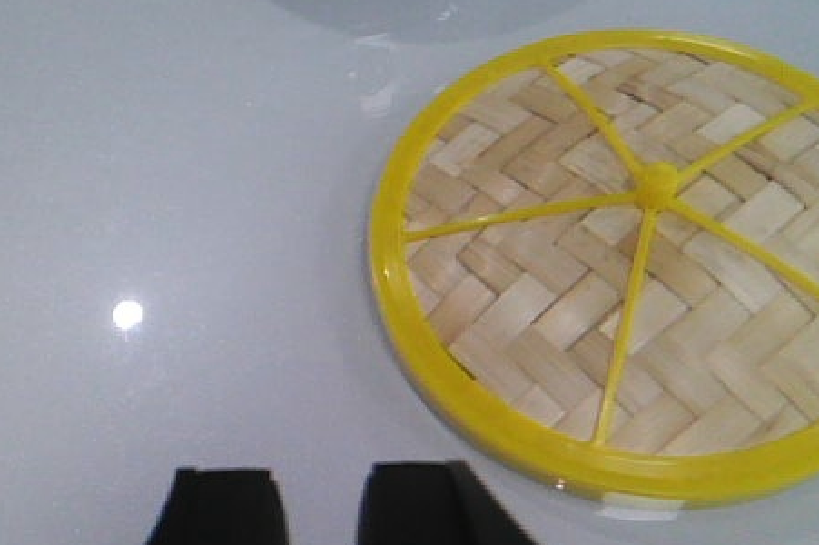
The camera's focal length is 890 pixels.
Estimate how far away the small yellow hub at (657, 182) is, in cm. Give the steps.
Physical size ≈ 1.8 cm
Edge pixels: (655, 208), (660, 162)
Apparent size = √((660 − 655)² + (208 − 162)²) = 46 px
Distance = focal length × physical size / apparent size = 890 × 1.8 / 46 = 34.8 cm
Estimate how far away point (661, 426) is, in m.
0.319
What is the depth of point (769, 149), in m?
0.360
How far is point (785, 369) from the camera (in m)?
0.322
